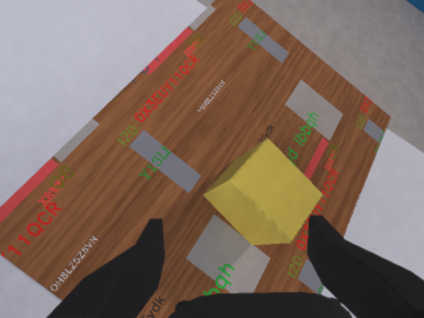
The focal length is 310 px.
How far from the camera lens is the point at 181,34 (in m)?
0.318

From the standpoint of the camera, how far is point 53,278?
0.224 meters

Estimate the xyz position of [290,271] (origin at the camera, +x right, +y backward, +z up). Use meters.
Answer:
(0.070, -0.287, -0.100)

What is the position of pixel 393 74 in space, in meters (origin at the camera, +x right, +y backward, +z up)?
(1.037, -1.762, 0.485)

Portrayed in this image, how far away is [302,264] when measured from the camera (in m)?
0.293

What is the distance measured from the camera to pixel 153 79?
0.963ft

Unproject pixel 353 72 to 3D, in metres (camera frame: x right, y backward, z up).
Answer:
(0.763, -1.656, 0.469)

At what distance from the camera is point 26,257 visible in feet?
0.728

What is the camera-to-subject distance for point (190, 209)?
0.889ft

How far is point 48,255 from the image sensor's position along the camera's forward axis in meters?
0.227

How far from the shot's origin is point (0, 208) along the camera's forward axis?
0.736 ft

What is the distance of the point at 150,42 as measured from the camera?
30.4 centimetres
